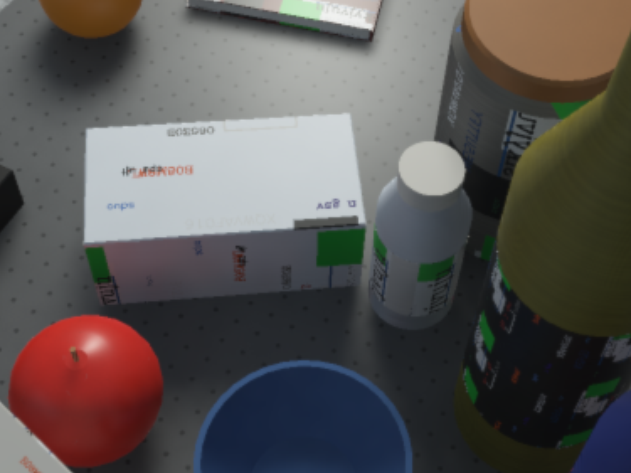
Q: How far do you reckon the box at column 222, row 207 is from the bowl at column 303, row 465? (in centimetres) Round it.
A: 13
Q: Determine whether the bowl at column 303, row 465 is positioned at a distance of less than 20 cm from the camera. Write 1 for yes and 0 for no.
A: 0
Q: please estimate depth for the spot at pixel column 328, row 238
(in centimetres) Round it.
A: 57
Q: Note to self: check how much farther the spot at pixel column 327, row 462 is from the camera than the spot at pixel column 626, row 312. (in centimetres) Round it.
A: 14
Q: Distance, the spot at pixel column 569, row 460 to the spot at pixel column 453, row 233? (in centimetres) Round it.
A: 12
